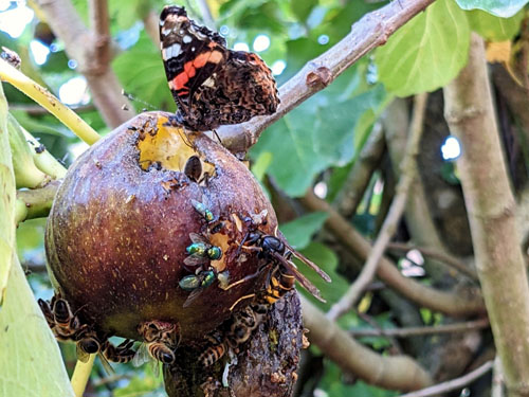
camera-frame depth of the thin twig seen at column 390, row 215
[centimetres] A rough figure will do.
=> 46
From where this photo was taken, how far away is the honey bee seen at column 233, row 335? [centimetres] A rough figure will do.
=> 21
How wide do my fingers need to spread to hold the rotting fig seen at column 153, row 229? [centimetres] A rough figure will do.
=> 4
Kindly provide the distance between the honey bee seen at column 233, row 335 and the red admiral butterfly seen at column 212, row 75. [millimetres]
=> 51
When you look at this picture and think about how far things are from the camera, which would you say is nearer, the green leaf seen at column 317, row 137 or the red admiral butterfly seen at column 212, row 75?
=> red admiral butterfly
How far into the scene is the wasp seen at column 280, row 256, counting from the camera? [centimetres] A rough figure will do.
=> 21
